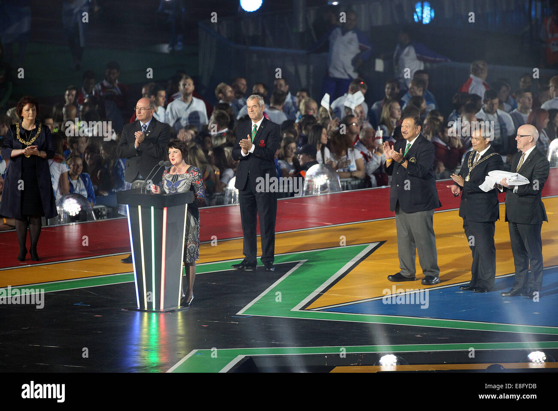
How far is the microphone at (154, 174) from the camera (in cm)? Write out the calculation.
Edges: (168, 160), (146, 191)
Actual size across the view ≈ 33.5 cm
Size in the image = √((168 - 146)² + (191 - 160)²) = 38 px
Focal length ≈ 1630 px
Distance = focal length × actual size / size in the image = 1630 × 33.5 / 38 = 1437.0 cm
